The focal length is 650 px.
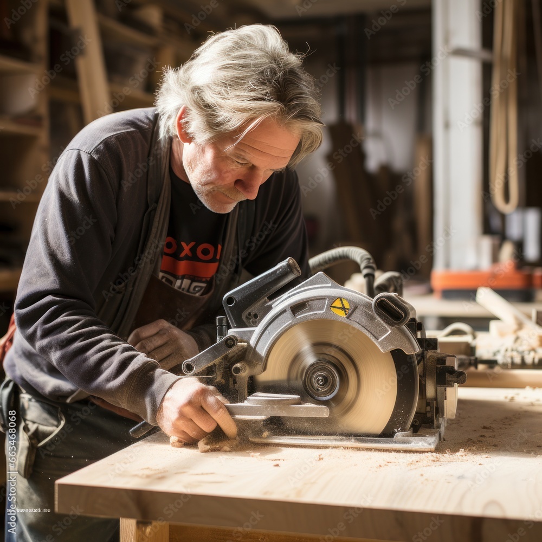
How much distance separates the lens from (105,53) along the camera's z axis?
4.57m

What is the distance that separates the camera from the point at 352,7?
685 centimetres

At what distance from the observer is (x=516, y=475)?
109 centimetres

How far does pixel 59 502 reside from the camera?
1021 millimetres

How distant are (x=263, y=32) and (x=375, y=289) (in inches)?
27.5

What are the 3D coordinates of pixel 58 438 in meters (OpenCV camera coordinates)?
(-0.54, 0.43, 1.65)

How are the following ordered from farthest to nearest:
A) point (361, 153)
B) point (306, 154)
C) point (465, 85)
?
1. point (361, 153)
2. point (465, 85)
3. point (306, 154)

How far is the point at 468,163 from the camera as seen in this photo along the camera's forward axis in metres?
3.94

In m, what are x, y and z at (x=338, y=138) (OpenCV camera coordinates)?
(0.68, -1.34, 6.55)

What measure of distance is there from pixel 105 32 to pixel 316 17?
3.20 metres

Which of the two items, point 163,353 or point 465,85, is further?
point 465,85

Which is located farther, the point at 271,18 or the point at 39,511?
the point at 271,18

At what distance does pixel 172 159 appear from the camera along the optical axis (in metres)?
1.68

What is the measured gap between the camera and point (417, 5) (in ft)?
22.2

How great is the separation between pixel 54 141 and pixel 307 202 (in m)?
3.87

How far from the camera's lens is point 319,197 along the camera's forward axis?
770 centimetres

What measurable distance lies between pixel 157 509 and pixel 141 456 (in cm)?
19

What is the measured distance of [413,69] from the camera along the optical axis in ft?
24.0

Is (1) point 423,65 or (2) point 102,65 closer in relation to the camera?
(2) point 102,65

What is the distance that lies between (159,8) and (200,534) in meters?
4.66

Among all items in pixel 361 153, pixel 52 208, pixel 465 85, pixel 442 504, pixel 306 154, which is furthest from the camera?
pixel 361 153

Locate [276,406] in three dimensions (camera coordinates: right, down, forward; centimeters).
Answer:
(1, 27, 127)

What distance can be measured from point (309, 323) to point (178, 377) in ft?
0.92
